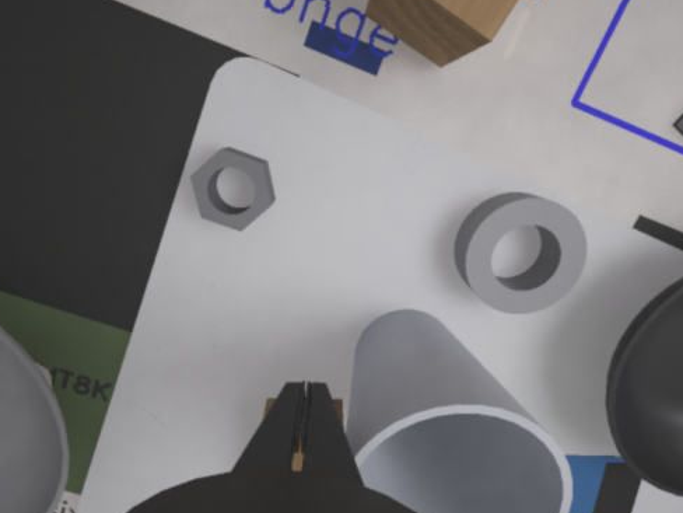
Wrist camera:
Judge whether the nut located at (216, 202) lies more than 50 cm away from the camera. No.
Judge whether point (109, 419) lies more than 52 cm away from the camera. No.
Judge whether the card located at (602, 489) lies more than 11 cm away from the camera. Yes.
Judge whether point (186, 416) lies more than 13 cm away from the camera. Yes.
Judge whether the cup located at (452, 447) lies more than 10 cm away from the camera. Yes.
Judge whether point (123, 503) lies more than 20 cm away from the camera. Yes.
